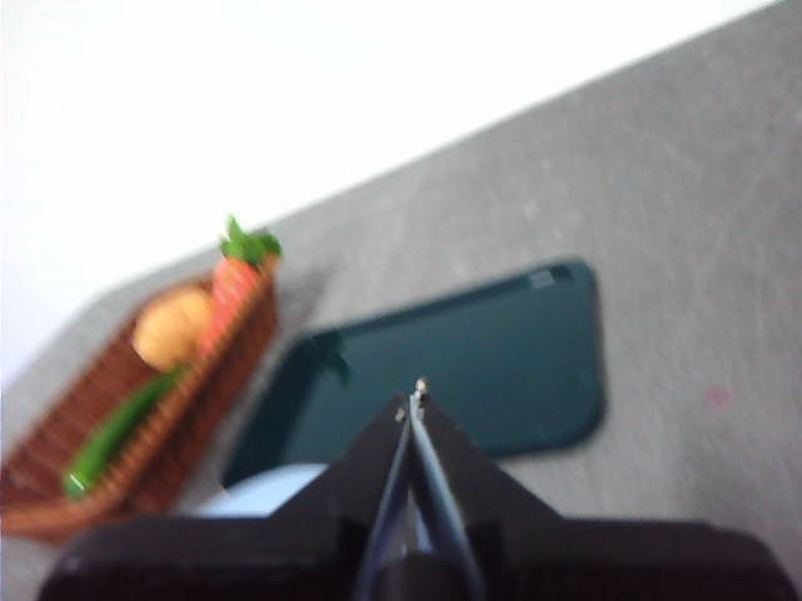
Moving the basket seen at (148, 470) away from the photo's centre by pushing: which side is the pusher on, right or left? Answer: right
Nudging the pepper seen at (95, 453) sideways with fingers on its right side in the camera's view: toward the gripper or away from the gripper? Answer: away from the gripper
